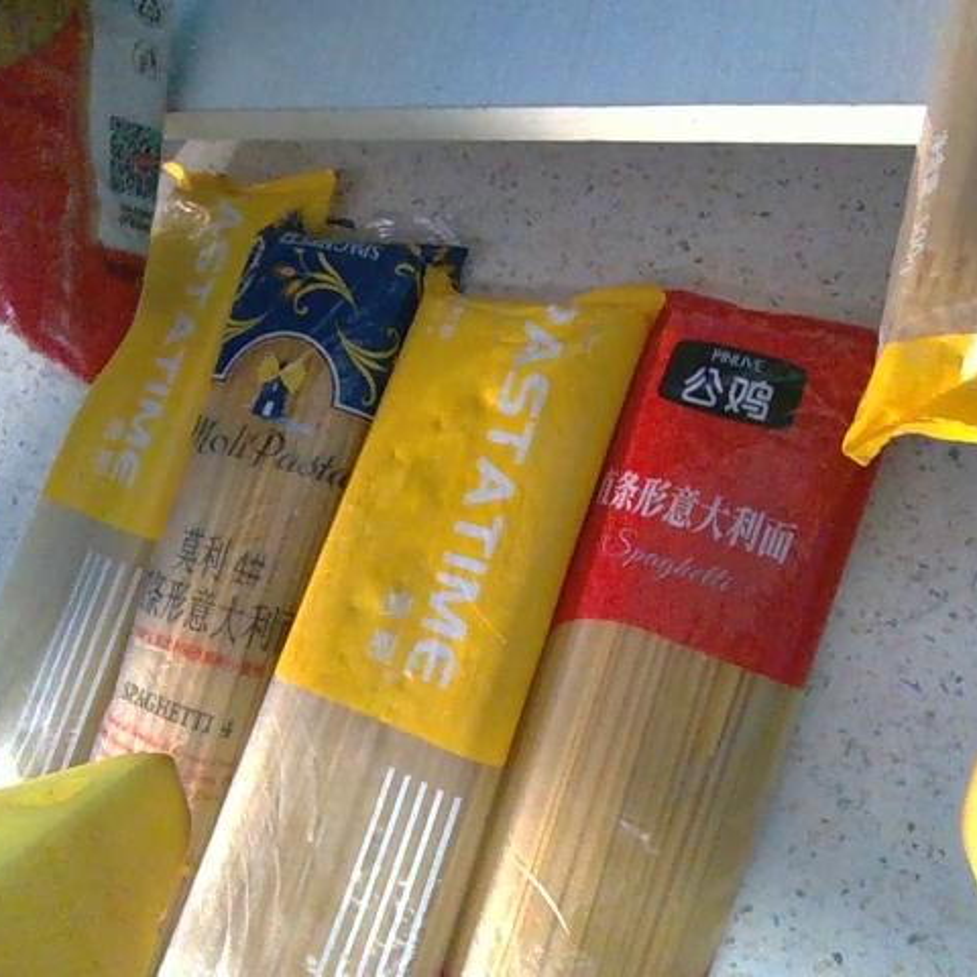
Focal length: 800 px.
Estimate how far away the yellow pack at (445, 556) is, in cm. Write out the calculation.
Actual size ≈ 14.0 cm
Edges: (388, 723), (532, 303)
Size in pixels = sqrt((532 - 388)^2 + (723 - 303)^2) = 444 px
Distance from the camera = focal length * actual size / size in pixels = 800 * 14.0 / 444 = 25.2 cm
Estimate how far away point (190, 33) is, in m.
0.28
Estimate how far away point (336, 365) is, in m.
0.28
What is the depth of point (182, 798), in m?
0.09
